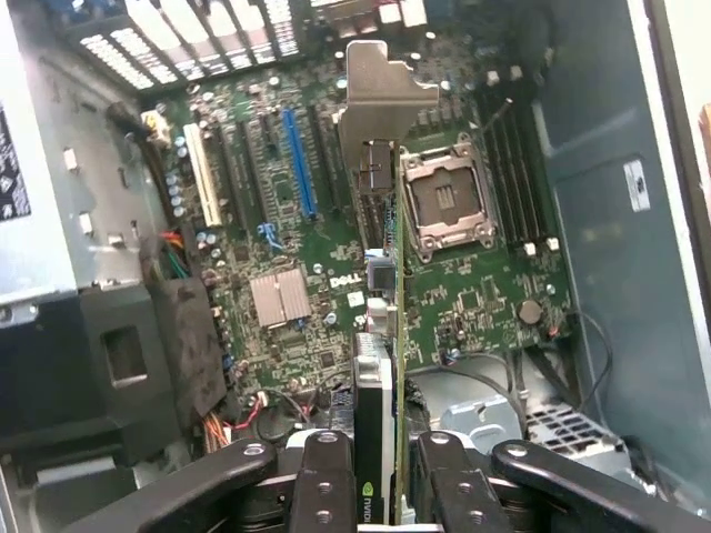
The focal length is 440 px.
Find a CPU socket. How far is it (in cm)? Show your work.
Pixel: (442, 178)
Edge pixels: (434, 150), (457, 244)
Span in pixels = sqrt((457 - 434)^2 + (244 - 150)^2) = 97 px
Physical span ≈ 8.3 cm
Depth = focal length * physical span / span in pixels = 440 * 8.3 / 97 = 37.6 cm
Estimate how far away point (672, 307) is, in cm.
25.8
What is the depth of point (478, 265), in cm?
38.1
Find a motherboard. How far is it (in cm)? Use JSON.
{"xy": [287, 230], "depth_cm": 37.7}
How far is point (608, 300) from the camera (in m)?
0.331
